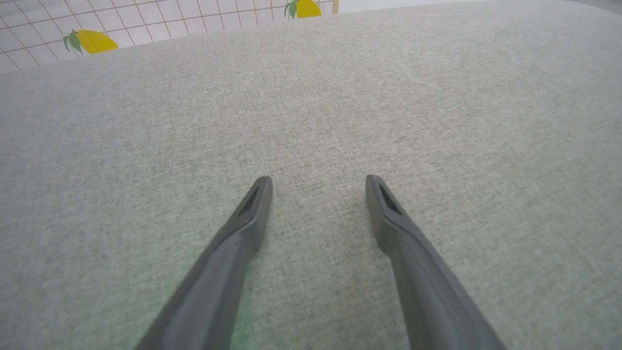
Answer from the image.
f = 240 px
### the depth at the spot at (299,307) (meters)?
approx. 0.080 meters

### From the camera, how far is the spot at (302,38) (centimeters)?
approx. 22.3 centimeters

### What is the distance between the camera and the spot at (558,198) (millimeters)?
approx. 107 millimeters

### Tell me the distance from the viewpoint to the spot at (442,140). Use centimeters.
approx. 12.9 centimeters

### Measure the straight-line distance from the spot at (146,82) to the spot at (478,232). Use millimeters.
approx. 224 millimeters

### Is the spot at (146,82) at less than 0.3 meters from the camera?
yes

